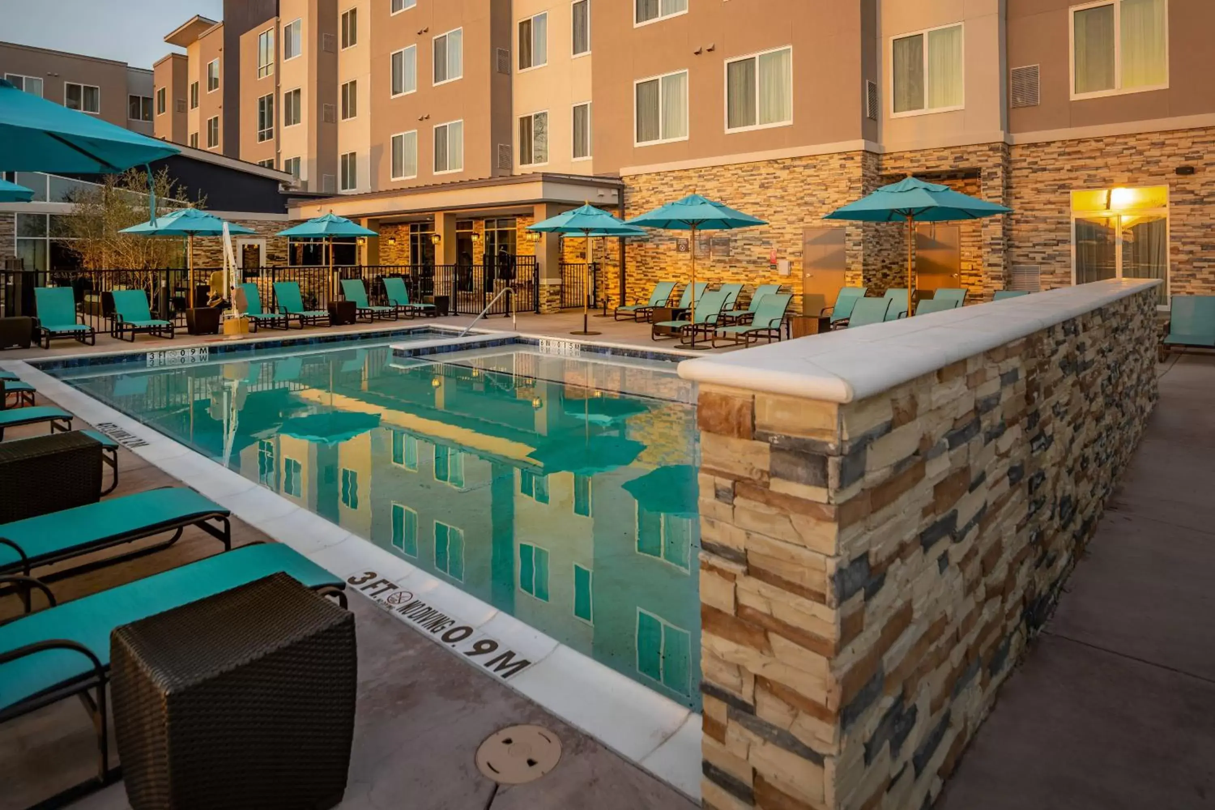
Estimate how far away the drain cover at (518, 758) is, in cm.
255.3
